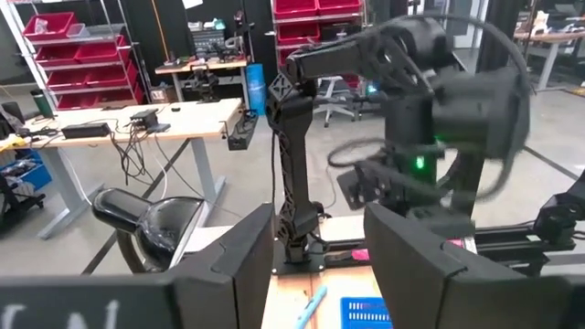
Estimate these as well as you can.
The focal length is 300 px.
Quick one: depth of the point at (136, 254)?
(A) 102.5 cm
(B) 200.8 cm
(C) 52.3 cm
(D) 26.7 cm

(C) 52.3 cm

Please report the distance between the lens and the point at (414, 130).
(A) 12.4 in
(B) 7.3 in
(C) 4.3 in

(A) 12.4 in

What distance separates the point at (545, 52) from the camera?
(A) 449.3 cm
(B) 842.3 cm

(A) 449.3 cm

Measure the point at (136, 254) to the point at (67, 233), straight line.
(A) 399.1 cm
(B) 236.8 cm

(B) 236.8 cm

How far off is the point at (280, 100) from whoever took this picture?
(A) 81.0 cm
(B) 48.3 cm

(B) 48.3 cm

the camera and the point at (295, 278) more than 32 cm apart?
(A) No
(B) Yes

(B) Yes

